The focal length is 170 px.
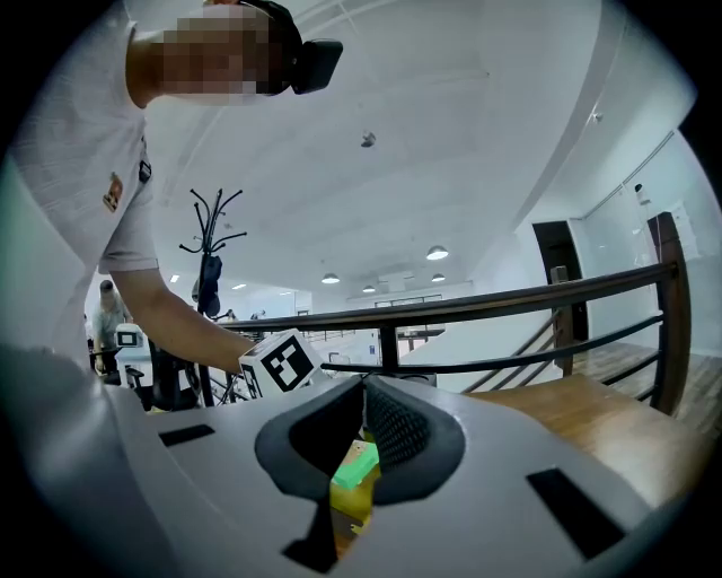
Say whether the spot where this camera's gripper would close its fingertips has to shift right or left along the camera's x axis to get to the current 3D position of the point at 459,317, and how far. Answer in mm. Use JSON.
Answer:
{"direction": "right", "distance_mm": 344}

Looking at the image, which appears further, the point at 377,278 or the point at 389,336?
the point at 377,278

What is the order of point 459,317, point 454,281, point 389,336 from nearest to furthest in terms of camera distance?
1. point 459,317
2. point 389,336
3. point 454,281

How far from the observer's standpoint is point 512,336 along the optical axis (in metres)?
1.792

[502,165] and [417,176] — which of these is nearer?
[502,165]

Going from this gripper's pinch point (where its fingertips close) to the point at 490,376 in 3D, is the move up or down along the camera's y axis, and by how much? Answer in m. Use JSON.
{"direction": "down", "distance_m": 0.951}

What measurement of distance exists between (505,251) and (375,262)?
15.298 ft

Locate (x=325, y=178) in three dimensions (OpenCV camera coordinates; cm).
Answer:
(-76.1, -231.4, 312.4)

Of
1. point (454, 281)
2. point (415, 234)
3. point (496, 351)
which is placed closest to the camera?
point (496, 351)

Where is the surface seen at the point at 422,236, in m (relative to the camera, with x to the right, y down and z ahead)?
(1.978, -1.789, 5.311)

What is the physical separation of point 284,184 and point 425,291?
683.7cm

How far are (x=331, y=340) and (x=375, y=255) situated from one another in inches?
151.85

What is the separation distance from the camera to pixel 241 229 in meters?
4.100

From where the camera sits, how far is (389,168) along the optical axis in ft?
9.822

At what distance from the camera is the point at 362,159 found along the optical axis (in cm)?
277.2

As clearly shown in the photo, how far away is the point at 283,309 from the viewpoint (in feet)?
24.680

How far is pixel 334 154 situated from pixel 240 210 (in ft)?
8.733

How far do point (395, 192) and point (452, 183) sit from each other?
4.491 feet

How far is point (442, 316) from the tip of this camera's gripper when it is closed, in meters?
0.544

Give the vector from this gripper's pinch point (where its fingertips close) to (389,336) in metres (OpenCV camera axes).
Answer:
(0.117, 0.132, 0.562)

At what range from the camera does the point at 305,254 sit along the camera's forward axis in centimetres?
587.8

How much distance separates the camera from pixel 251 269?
626.6cm

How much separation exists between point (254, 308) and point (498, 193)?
31.634 ft

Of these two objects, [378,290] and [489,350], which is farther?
[378,290]

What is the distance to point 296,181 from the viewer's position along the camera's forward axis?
3054 millimetres

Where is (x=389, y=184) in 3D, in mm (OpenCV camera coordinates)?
(605, -2347, 3395)

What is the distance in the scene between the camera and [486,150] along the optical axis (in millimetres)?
2065
